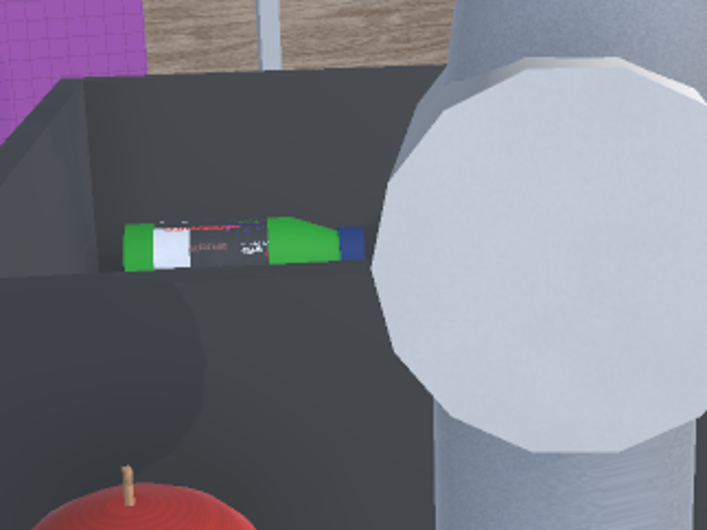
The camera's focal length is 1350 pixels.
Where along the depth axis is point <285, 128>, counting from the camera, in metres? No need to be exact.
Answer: 0.77 m
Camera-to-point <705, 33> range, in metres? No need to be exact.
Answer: 0.22 m
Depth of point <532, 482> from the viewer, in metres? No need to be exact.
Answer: 0.24 m
